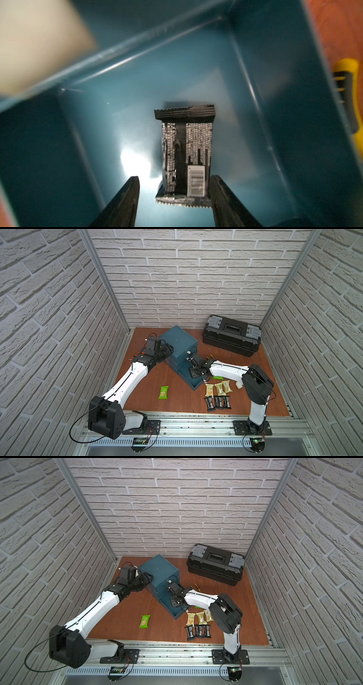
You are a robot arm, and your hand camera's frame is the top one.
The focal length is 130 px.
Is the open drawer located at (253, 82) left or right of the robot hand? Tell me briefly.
To reach the open drawer located at (253, 82), the hand has to go right.
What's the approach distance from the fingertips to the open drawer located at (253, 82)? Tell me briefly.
The axial distance from the jaws to the open drawer located at (253, 82) is 54 mm.
